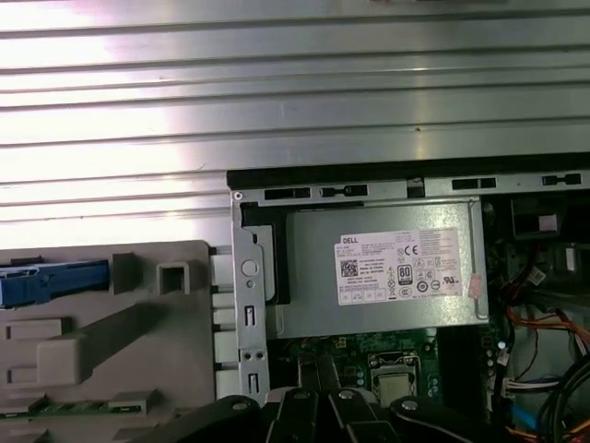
[request] What's the camera depth reading for the spot at (189, 298)? Answer in a sentence.
[reply] The depth of the spot at (189, 298) is 37.0cm.
[request] Tell me the distance from the viewpoint to the spot at (502, 315). Answer in a sentence.
[reply] The spot at (502, 315) is at a depth of 36.0cm.
[request] farther from camera: the spot at (91, 265) or the spot at (480, 266)? Answer in a sentence.
[reply] Of the spot at (91, 265) and the spot at (480, 266), the more remote from the camera is the spot at (91, 265).
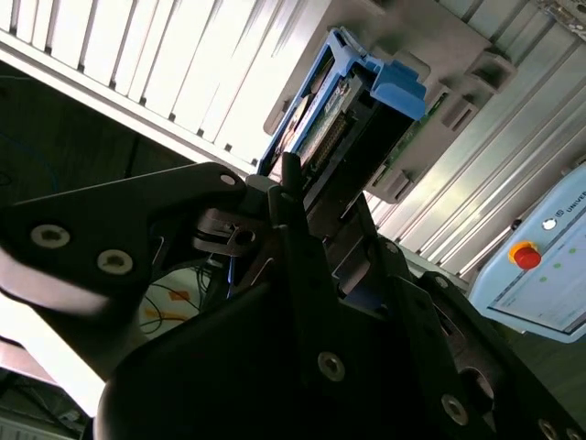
[request] What's the camera depth reading for the spot at (341, 147)? Answer in a sentence.
[reply] The depth of the spot at (341, 147) is 13.5cm.
[request] Tell me the distance from the viewpoint to the spot at (517, 273). Answer in a sentence.
[reply] The spot at (517, 273) is at a depth of 50.6cm.
[request] farther from camera: the spot at (545, 58) or the spot at (508, 267)? Answer in a sentence.
[reply] Of the spot at (545, 58) and the spot at (508, 267), the more remote from the camera is the spot at (508, 267).
